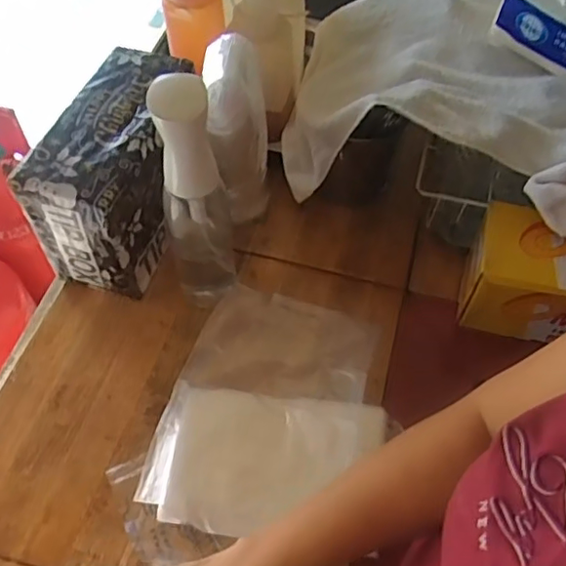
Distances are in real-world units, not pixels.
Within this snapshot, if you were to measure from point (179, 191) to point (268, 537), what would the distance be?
12.37 inches

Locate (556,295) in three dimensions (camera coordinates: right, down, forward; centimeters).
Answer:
(28.5, 1.3, 60.2)

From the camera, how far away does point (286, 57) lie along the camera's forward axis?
78.2 centimetres

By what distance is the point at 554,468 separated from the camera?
0.268 m

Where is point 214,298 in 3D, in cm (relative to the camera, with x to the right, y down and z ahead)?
(-8.2, 1.8, 69.7)

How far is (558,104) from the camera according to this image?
2.213 feet

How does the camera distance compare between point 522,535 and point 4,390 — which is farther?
point 4,390

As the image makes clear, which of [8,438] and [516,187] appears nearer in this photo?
[8,438]

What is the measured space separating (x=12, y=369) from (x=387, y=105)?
50.9 cm

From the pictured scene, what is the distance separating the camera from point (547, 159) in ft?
2.070

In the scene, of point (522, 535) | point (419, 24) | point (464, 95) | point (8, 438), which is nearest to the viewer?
point (522, 535)

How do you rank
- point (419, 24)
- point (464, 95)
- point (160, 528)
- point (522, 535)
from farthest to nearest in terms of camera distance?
point (419, 24), point (464, 95), point (160, 528), point (522, 535)

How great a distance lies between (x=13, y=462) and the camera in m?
0.588

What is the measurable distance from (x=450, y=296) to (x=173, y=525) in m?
0.415

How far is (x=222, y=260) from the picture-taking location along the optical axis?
2.233 ft

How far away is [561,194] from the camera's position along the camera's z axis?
1.990 feet

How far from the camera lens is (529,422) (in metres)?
0.294

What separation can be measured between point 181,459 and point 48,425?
0.157 m

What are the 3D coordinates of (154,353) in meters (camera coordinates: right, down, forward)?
(-0.145, 0.080, 0.662)

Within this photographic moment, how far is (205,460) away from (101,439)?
0.389 feet

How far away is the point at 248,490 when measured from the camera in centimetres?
55.9

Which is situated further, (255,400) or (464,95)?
(464,95)

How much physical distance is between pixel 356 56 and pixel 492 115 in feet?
0.705
